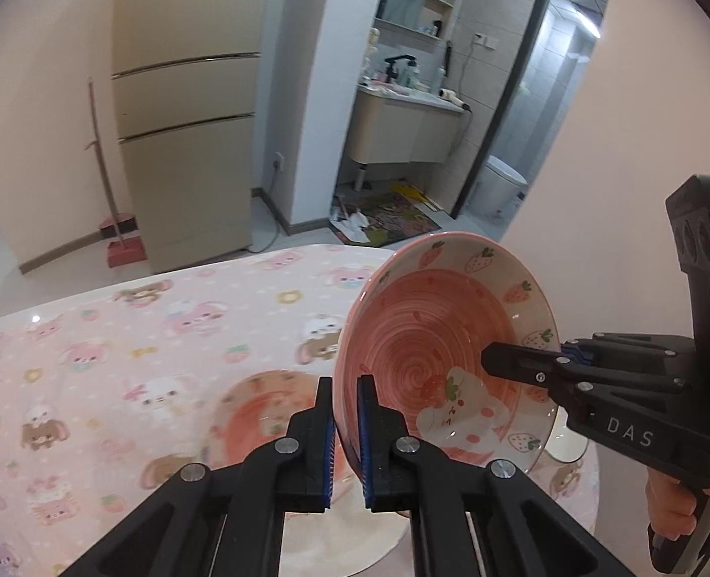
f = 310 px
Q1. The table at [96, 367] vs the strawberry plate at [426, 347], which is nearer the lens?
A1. The strawberry plate

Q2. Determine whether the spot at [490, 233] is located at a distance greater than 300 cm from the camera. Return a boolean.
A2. False

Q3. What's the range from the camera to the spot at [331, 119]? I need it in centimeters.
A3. About 126 cm

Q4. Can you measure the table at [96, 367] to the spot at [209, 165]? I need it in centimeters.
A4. About 98 cm

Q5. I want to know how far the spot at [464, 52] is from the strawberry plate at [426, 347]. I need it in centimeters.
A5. About 228 cm

